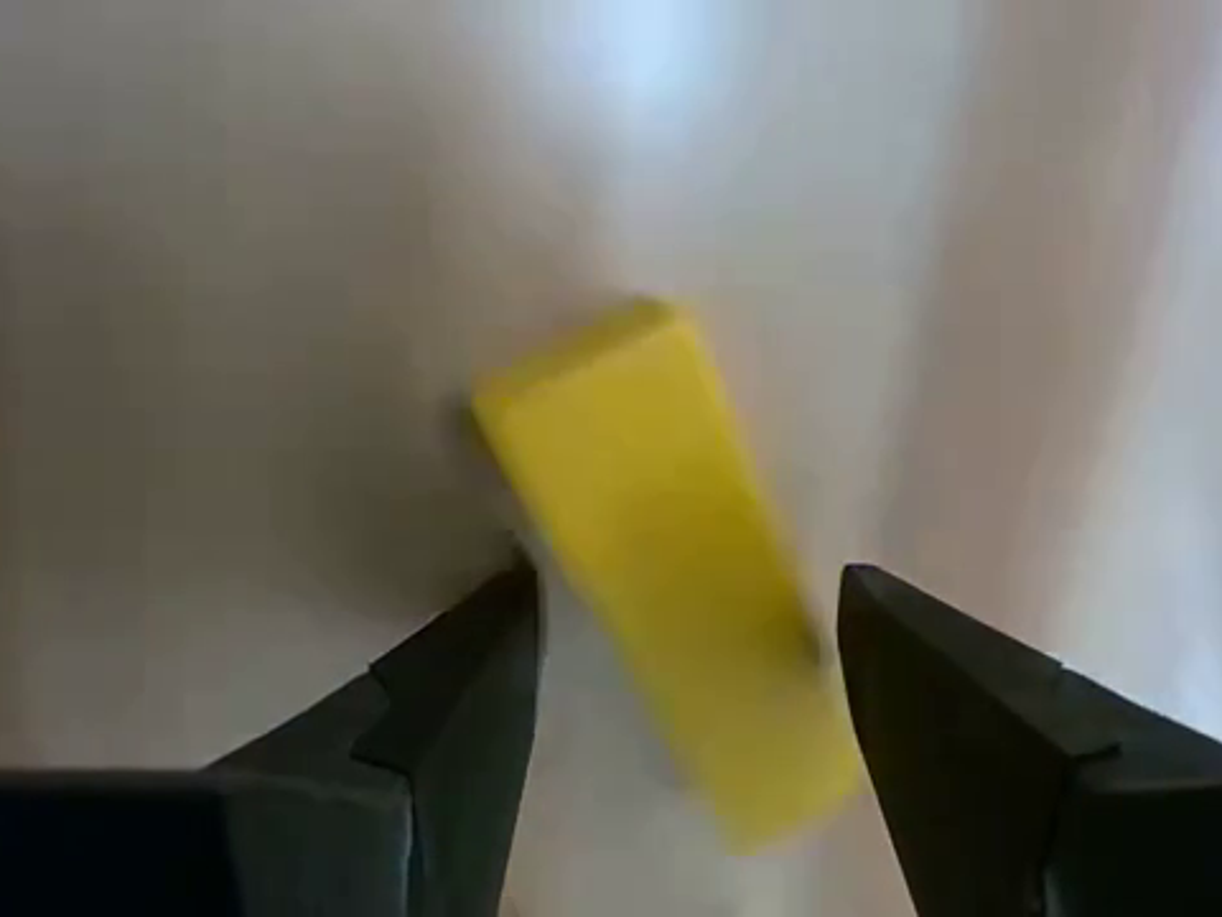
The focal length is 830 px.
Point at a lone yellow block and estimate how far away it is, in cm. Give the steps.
Pixel: (665, 592)
Opposite edges: (605, 622), (778, 530)
Span in pixels = sqrt((778 - 605)^2 + (622 - 530)^2) = 196 px
Actual span: about 2.3 cm
Depth = focal length * actual span / span in pixels = 830 * 2.3 / 196 = 9.7 cm
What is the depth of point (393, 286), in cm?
9.1
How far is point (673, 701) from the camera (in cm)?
10.2
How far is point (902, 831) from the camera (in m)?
0.09
